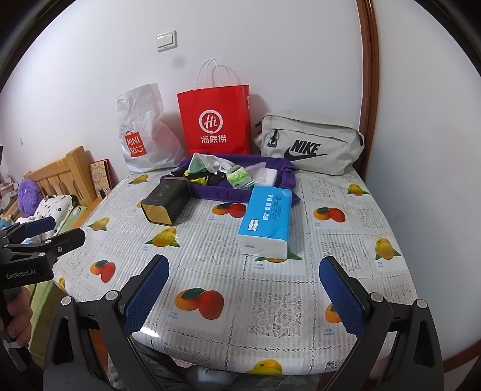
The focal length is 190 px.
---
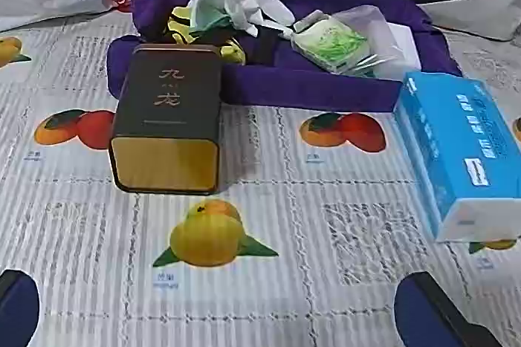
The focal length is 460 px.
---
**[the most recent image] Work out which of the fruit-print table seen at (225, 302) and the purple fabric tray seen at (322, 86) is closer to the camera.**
I'd say the fruit-print table.

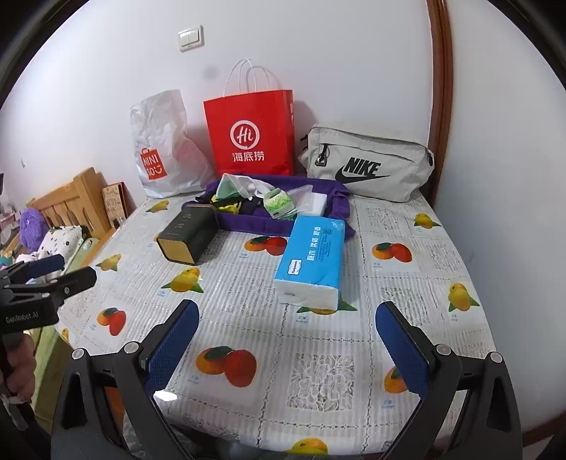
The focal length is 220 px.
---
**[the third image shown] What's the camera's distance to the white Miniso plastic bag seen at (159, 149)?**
The white Miniso plastic bag seen at (159, 149) sits about 19.2 inches away.

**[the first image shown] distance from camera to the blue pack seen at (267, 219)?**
Depth: 13.1 inches.

